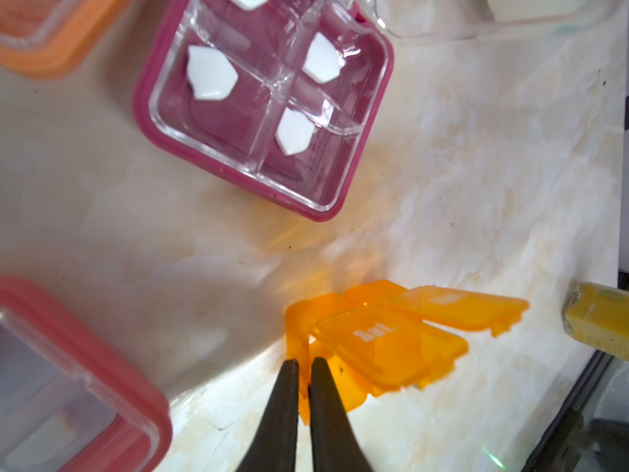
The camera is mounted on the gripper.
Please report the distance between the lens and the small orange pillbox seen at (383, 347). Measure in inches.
about 3.4 inches
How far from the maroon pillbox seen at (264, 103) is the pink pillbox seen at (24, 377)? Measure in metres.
about 0.098 metres
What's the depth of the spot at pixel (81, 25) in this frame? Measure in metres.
about 0.057 metres
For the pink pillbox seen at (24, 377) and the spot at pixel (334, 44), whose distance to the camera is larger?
the spot at pixel (334, 44)
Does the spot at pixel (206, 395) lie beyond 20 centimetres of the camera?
nope
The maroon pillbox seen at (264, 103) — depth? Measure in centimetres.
about 8.2 centimetres
